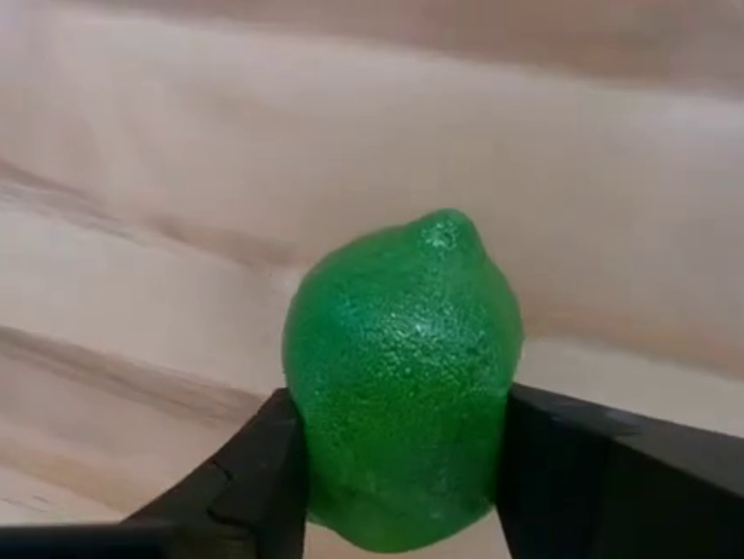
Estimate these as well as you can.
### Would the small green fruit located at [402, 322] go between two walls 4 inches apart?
yes

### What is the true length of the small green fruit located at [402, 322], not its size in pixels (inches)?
approx. 2.1 inches

